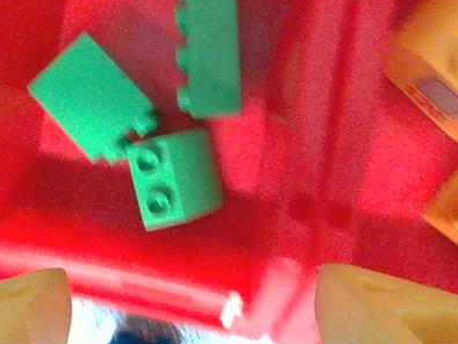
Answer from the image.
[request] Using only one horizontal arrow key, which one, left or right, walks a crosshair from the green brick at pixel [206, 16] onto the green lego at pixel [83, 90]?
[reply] Left.
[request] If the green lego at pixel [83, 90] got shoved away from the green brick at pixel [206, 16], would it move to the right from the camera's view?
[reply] No.
